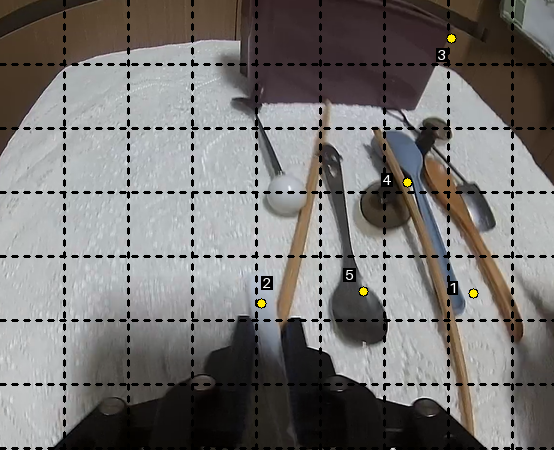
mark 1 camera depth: 14.9 centimeters
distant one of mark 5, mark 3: Mark 3
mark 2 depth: 13.3 centimeters
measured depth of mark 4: 18.5 centimeters
